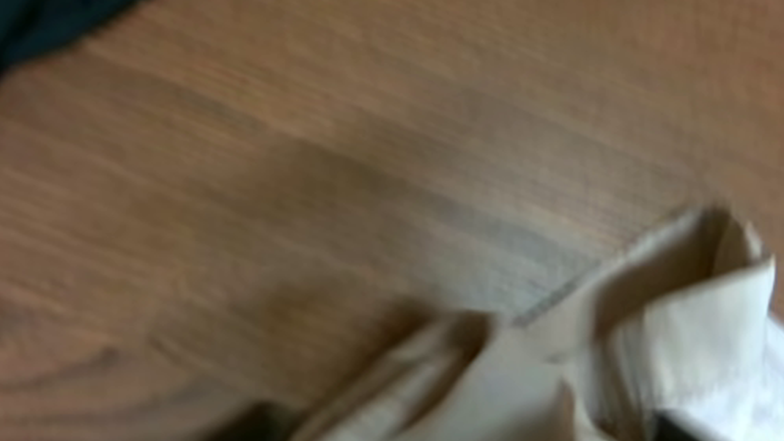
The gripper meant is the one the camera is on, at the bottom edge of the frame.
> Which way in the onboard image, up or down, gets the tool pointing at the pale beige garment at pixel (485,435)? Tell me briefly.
Down in the wrist-cam view.
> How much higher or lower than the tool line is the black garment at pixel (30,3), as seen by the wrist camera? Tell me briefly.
7.1 cm up relative to the gripper axis.
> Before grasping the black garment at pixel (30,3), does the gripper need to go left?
yes
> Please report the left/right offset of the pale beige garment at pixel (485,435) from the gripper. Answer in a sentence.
My estimate is 0.8 cm to the right.
